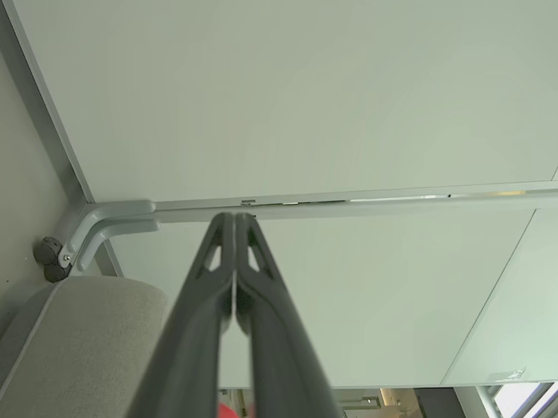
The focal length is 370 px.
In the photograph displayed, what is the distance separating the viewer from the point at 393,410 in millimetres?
4089

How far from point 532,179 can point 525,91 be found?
0.820 ft

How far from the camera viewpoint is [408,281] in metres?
1.162

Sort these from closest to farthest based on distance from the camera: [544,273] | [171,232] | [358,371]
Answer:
1. [171,232]
2. [544,273]
3. [358,371]

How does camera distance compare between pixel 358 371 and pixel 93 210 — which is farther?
pixel 358 371

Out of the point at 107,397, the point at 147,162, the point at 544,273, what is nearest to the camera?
the point at 107,397

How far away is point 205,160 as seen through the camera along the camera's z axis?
858mm

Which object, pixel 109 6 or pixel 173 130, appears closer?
pixel 109 6

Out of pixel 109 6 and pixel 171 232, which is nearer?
pixel 109 6

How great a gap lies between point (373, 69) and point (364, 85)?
3.4 centimetres

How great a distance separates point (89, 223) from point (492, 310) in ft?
4.173

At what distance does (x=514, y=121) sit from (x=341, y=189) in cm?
38.8

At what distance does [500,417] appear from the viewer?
3518mm

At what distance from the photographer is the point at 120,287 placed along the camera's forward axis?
668mm

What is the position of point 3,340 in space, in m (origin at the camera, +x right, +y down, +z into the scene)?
(-0.484, 0.236, 0.577)

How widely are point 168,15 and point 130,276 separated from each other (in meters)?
0.782

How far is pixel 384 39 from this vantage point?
713 millimetres

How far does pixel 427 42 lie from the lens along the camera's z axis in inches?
28.55

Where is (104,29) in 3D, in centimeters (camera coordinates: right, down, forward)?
(-33.0, -34.5, 64.9)

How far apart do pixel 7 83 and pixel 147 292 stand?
52.8 centimetres

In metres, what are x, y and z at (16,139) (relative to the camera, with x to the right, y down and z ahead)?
(-0.559, -0.149, 0.705)

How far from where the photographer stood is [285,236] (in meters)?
1.024

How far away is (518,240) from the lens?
3.573 ft
